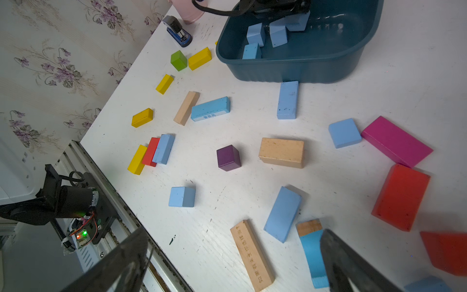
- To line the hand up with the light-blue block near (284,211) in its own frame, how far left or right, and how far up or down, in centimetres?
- 6.5 centimetres right / 8.1 centimetres down
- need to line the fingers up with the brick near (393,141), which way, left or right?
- Right
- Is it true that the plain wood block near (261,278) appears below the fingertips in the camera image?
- Yes
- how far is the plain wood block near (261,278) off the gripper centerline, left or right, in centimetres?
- 3.3 centimetres right
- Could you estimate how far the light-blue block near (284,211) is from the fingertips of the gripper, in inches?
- 5.5 inches
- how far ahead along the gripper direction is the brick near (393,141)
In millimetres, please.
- 115 millimetres
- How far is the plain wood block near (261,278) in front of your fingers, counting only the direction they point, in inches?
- 2.0 inches
